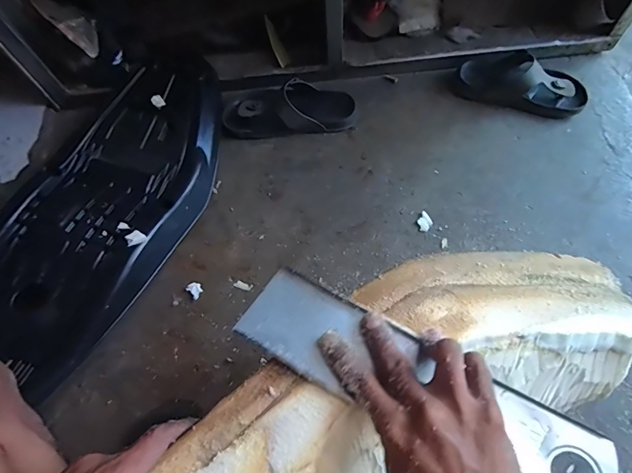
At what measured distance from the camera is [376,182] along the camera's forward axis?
30.84 inches

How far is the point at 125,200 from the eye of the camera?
0.718 meters

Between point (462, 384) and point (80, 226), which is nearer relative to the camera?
point (462, 384)

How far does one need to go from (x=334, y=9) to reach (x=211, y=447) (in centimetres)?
73.0

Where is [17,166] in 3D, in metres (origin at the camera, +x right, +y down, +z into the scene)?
(-0.577, -0.136, 0.825)

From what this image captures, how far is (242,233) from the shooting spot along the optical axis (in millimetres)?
749

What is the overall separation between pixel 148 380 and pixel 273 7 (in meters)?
0.738

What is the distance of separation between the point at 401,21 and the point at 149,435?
877 millimetres

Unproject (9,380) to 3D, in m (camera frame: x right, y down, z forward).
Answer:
(-0.251, 0.119, 0.345)

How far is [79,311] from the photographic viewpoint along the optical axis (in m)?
0.627

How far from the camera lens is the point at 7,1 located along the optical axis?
28.98 inches

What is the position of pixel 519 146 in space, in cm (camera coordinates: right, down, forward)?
(40.3, -17.7, 79.0)

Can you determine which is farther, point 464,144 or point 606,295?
point 464,144

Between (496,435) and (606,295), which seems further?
(606,295)

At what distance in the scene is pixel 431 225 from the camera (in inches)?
28.93

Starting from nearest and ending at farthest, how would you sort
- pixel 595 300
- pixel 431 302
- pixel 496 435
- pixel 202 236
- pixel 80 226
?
pixel 496 435 → pixel 431 302 → pixel 595 300 → pixel 80 226 → pixel 202 236

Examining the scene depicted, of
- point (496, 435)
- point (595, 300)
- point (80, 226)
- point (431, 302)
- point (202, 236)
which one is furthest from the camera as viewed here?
point (202, 236)

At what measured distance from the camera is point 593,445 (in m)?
0.296

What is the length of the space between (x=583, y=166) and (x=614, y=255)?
18.3 centimetres

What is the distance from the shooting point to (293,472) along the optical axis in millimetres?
292

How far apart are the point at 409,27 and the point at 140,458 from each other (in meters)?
0.897

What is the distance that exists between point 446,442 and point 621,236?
0.656m

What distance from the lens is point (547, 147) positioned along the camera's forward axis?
2.584 feet
